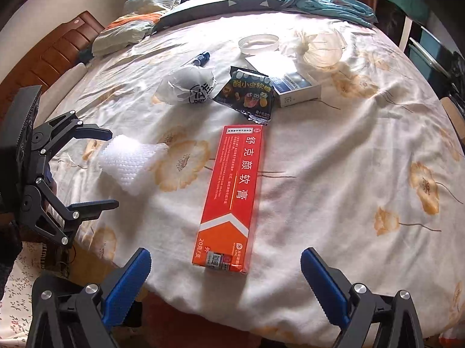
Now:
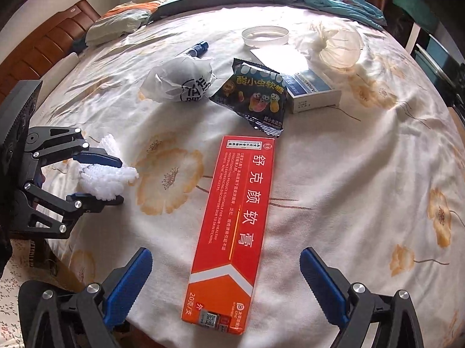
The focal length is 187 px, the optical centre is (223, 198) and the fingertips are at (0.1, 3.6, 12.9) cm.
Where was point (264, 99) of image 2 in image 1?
[255, 97]
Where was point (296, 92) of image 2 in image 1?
[282, 90]
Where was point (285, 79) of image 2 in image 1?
[273, 80]
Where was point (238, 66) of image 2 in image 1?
[234, 72]
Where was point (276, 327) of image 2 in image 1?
[273, 276]
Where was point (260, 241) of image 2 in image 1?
[253, 197]
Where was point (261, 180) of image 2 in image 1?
[252, 153]
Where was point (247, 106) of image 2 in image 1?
[242, 103]
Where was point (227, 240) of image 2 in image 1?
[228, 196]
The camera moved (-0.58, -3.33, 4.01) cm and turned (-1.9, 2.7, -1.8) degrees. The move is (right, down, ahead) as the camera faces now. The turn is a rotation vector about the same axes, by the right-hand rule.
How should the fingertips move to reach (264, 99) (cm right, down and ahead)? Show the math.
In image 1: (255, 97)
Lens distortion: large, but it mostly cancels out here
Without the rotation = (255, 97) rotated by (1.9, -2.7, 1.8) degrees = (250, 91)
Parallax in x = 250 - 264 = -14 px
Pixels from centre = 250 - 223 = 27 px
Depth = (focal length · move right - pixels from centre · move ahead) / parallax = (187 · (-0.58) - 27 · 4.01) / (-14) = (-108.46 - 108.27) / (-14) = -216.73 / (-14) = 15.5 cm
Right of the camera ≈ 3.8 cm
Down from the camera ≈ -9.4 cm
From the fingertips = (right, down, depth) - fingertips = (3.8, -9.4, 15.5) - (0.1, 3.6, 12.9) = (3.7, -13.0, 2.6) cm
Between the fingers? no
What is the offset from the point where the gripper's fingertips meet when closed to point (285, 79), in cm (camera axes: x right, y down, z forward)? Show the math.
In image 1: (273, 80)
Lens distortion: large, but it mostly cancels out here
Without the rotation = (273, 80) rotated by (1.9, -2.7, 1.8) degrees = (268, 74)
Parallax in x = 268 - 285 = -17 px
Pixels from centre = 268 - 223 = 45 px
Depth = (focal length · move right - pixels from centre · move ahead) / parallax = (187 · (-0.58) - 45 · 4.01) / (-17) = (-108.46 - 180.45) / (-17) = -288.91 / (-17) = 17.0 cm
Right of the camera ≈ 7.0 cm
Down from the camera ≈ -13.5 cm
From the fingertips = (right, down, depth) - fingertips = (7.0, -13.5, 17.0) - (0.1, 3.6, 12.9) = (6.9, -17.1, 4.1) cm
Between the fingers? no
